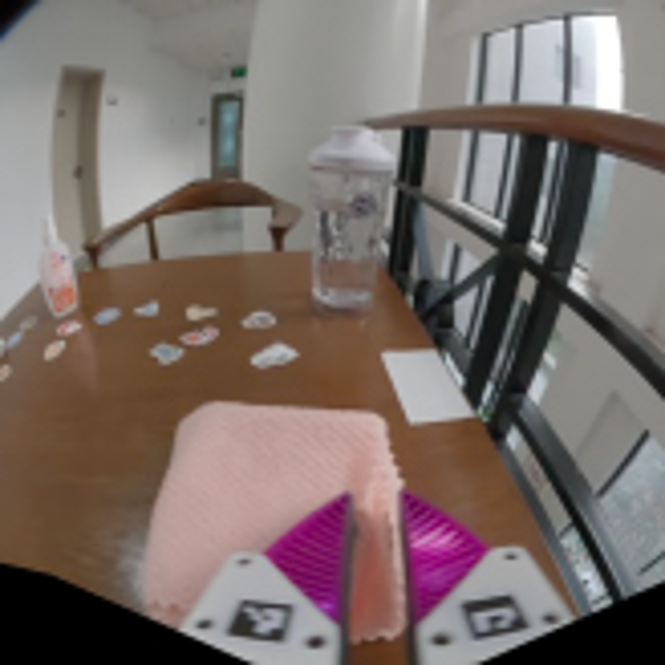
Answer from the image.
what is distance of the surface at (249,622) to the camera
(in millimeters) 63 millimeters
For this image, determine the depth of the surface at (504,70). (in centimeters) 404.0 centimeters
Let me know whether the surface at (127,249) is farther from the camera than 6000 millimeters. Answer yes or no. no
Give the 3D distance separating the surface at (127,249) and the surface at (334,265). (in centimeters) 356.6 centimeters
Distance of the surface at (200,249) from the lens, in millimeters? 3264 millimeters
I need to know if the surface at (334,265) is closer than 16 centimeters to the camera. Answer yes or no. no
